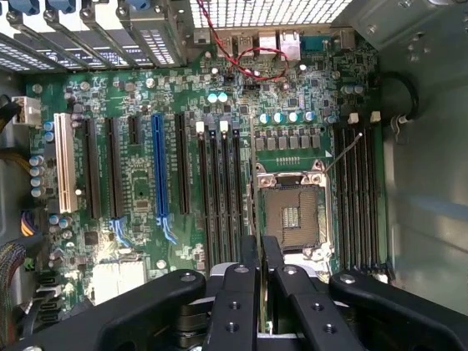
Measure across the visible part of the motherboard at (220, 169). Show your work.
Real size ≈ 32.0 cm
Edge pixels: (32, 193), (381, 149)
Size in the image = √((381 − 32)² + (193 − 149)²) = 352 px
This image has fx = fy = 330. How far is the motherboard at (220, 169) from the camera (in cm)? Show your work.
Depth = focal length × real size ÷ size in the image = 330 × 32.0 ÷ 352 = 30.0 cm
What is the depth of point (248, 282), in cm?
10.2
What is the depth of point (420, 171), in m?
0.259
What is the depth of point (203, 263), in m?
0.304
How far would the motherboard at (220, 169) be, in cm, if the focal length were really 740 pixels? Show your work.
Depth = focal length × real size ÷ size in the image = 740 × 32.0 ÷ 352 = 67.3 cm
